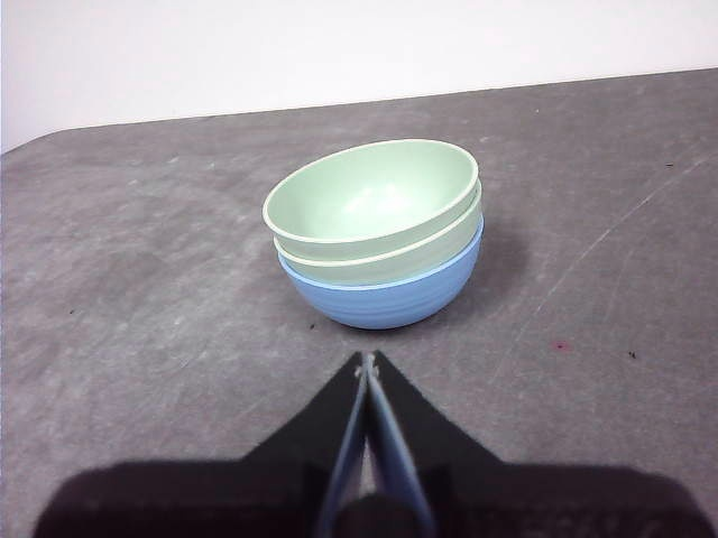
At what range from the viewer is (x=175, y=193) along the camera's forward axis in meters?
0.600

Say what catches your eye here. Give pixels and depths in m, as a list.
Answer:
- blue bowl [387, 294]: 0.282 m
- green bowls [373, 201]: 0.390 m

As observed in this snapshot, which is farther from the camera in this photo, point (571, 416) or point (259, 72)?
point (259, 72)

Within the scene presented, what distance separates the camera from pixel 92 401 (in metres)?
0.321

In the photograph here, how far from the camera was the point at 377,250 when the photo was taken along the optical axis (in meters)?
0.266

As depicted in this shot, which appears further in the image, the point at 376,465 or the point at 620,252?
the point at 620,252

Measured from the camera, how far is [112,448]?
28.6 cm

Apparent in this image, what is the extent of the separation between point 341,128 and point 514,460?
551 millimetres

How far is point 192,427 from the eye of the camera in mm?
290

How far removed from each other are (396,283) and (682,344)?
0.160 metres

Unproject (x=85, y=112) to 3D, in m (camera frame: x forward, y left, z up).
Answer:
(0.906, 0.503, 0.276)

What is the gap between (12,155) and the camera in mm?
894

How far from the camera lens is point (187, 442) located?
282 mm

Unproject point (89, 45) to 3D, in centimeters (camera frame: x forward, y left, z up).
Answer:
(82.9, 45.5, 36.3)

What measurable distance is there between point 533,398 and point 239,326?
0.204m

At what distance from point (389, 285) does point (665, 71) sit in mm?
572

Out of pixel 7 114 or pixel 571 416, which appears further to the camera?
pixel 7 114

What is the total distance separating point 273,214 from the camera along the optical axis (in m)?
0.311
